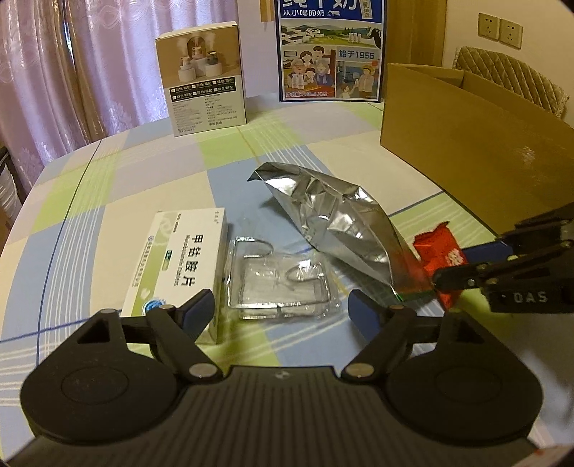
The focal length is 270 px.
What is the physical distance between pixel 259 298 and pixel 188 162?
24.7cm

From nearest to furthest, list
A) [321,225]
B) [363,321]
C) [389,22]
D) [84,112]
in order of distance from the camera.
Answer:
[363,321] < [321,225] < [389,22] < [84,112]

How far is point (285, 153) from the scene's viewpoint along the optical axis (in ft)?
1.18

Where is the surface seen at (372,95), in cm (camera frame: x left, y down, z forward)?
(-19.3, -29.8, 51.2)

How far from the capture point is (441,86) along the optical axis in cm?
22.7

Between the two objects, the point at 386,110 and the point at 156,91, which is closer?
the point at 386,110

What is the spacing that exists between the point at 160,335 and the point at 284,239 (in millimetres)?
177

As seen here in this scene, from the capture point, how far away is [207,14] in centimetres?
90.7

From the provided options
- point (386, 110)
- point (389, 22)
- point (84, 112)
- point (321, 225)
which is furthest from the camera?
point (84, 112)

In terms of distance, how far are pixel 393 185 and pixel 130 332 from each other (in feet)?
1.00

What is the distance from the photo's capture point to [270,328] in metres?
0.18

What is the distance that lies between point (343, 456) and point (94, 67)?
4.614 feet

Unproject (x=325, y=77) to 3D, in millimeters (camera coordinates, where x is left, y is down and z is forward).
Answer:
(-86, -318, 484)

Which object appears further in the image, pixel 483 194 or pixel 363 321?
pixel 483 194

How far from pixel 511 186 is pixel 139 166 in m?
0.48

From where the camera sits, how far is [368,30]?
1.334 feet

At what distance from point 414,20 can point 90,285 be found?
988 mm

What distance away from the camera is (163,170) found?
344 mm

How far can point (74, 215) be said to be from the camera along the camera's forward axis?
0.28 metres

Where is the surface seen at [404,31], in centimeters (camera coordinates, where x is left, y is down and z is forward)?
(-36.3, -60.2, 58.3)

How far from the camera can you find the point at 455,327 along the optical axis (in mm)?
77

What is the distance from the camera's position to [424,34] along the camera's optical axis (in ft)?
2.01

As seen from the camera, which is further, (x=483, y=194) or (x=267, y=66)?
(x=267, y=66)
